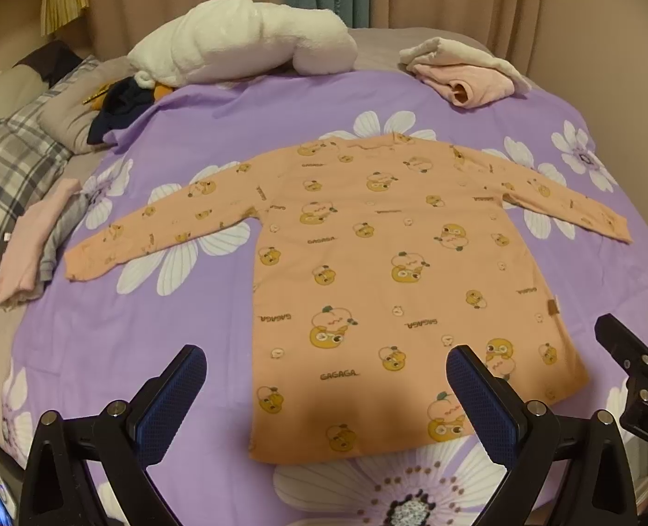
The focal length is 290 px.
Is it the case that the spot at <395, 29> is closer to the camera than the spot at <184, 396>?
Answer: No
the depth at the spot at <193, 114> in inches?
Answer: 20
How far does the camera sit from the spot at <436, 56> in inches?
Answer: 18
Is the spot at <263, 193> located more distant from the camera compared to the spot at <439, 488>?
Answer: Yes
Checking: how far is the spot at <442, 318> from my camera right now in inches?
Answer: 11
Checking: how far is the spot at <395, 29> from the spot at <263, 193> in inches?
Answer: 43
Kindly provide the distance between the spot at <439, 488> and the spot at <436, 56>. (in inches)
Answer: 29
